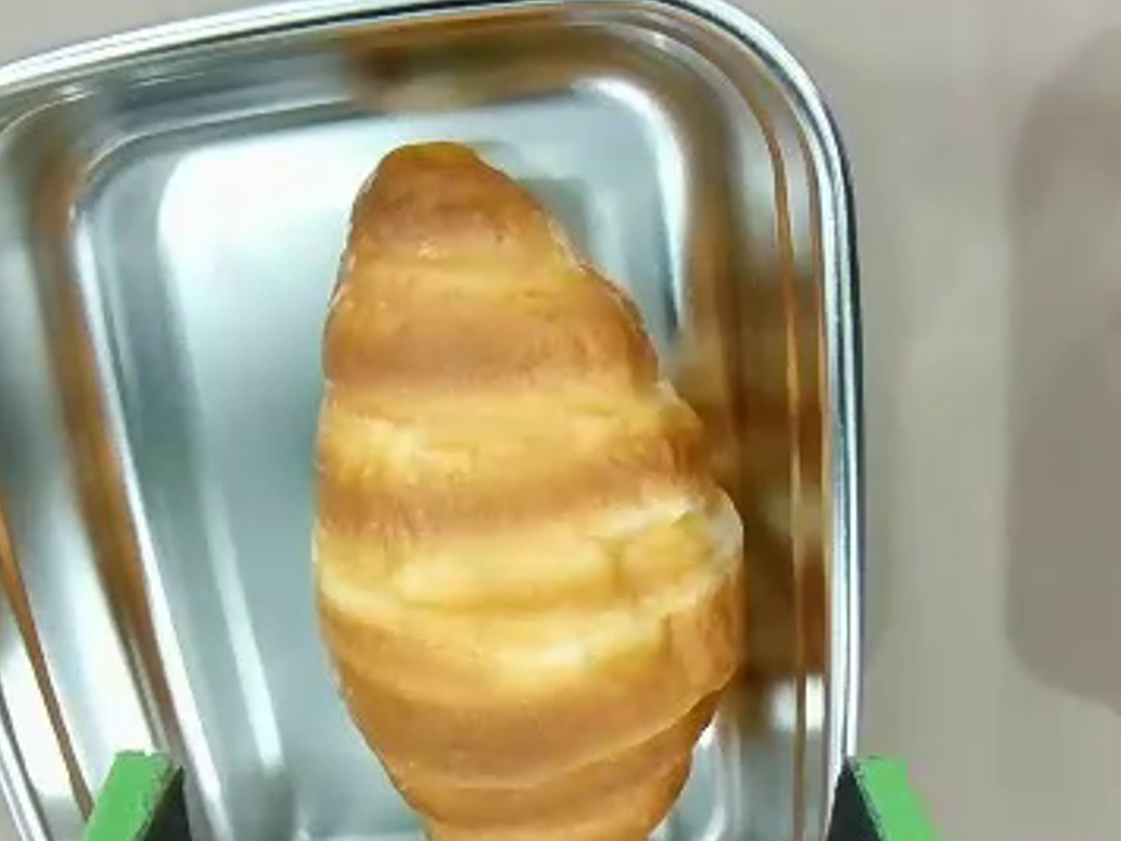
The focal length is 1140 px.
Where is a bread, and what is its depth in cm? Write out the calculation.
Pixel: (527, 533)
Edge pixels: (316, 548), (738, 548)
Size in pixels = 738 - 316 = 422 px
Actual size: about 6.2 cm
Depth = focal length * actual size / size in pixels = 1140 * 6.2 / 422 = 16.7 cm
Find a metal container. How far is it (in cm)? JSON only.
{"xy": [108, 225], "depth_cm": 18.2}
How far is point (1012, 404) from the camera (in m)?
0.20
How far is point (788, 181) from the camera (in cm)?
14.2
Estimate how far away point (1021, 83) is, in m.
0.18
